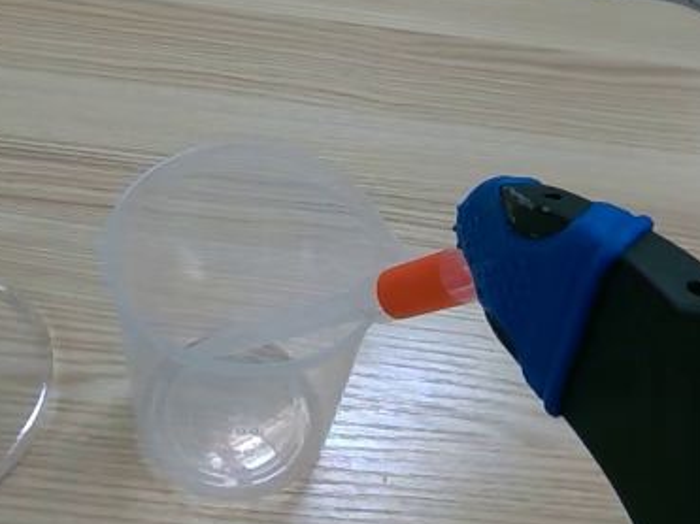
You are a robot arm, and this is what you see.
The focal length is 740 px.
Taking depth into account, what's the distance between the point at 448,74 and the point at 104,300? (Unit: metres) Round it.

0.24 m

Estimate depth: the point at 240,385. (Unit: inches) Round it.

8 in

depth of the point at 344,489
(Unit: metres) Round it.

0.26 m

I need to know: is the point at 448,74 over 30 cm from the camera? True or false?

true

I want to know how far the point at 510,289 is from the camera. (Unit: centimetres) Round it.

11 cm

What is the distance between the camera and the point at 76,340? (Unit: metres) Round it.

0.27 m

